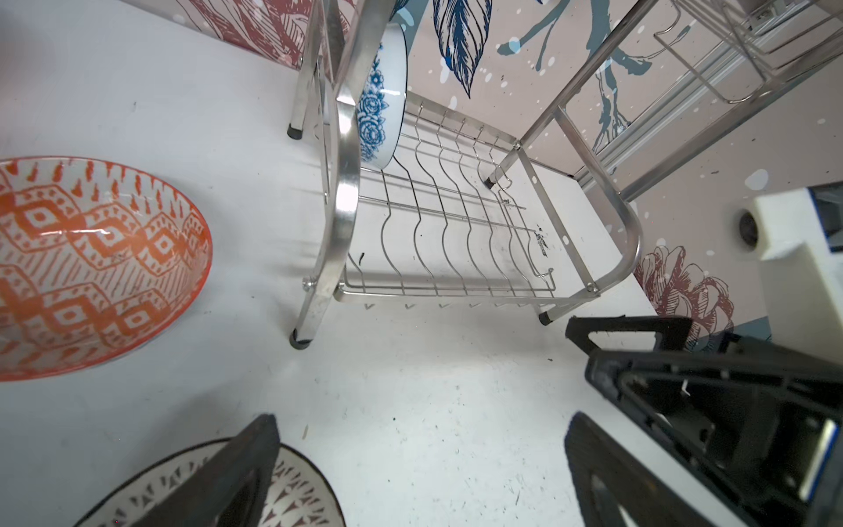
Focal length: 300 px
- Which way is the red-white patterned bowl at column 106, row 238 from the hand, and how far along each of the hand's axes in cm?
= left by 20, up by 1, forward by 12
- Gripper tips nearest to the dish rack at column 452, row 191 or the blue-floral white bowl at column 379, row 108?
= blue-floral white bowl
